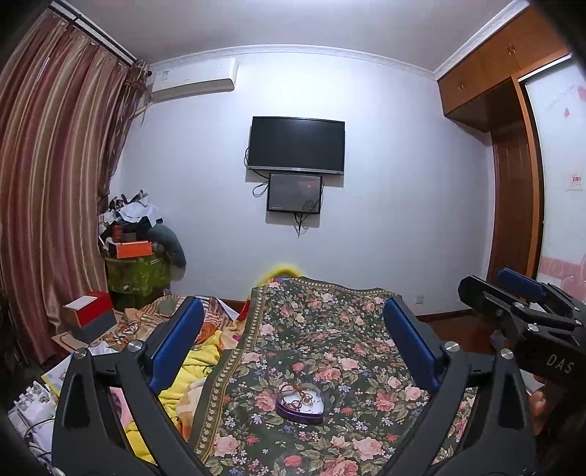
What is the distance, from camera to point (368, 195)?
5.684 feet

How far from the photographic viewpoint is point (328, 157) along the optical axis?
1.639 metres

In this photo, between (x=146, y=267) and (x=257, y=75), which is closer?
(x=146, y=267)

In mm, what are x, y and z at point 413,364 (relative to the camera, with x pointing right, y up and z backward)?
(59, -63, -86)

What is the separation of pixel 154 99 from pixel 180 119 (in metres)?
0.464

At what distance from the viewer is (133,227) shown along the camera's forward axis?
134.0 centimetres

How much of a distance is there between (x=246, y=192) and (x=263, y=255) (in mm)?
521

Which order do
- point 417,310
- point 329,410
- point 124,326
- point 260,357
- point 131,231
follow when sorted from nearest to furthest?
point 329,410 → point 260,357 → point 124,326 → point 131,231 → point 417,310

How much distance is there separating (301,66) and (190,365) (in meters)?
2.223

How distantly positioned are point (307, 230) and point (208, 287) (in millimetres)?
975

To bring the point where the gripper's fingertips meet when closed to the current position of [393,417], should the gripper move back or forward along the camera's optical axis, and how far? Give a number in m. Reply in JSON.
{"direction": "forward", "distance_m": 0.191}

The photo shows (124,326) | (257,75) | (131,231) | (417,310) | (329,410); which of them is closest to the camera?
(329,410)

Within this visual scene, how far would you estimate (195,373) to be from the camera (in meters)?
0.492

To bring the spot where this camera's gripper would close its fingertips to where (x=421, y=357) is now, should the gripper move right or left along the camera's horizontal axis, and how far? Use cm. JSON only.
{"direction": "right", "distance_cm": 5.9}

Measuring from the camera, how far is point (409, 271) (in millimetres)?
1809

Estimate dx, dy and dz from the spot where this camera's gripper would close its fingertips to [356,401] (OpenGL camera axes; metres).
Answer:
(0.140, -0.335, -0.257)

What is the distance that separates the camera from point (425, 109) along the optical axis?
1.646 meters

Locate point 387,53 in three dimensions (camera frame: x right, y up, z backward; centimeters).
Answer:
(90.4, 177.3, -150.2)

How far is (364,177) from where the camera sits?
171.7 cm

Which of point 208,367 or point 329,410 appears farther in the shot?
point 208,367

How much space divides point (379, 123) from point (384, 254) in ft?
3.713

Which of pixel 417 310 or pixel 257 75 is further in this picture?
pixel 417 310

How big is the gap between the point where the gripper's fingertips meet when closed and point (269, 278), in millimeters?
1716

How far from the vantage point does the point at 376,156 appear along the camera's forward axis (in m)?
1.700

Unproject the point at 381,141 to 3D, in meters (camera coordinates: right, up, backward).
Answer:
(0.734, 0.795, -1.686)

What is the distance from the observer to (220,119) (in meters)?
1.668

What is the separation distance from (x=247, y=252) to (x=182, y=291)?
731 millimetres
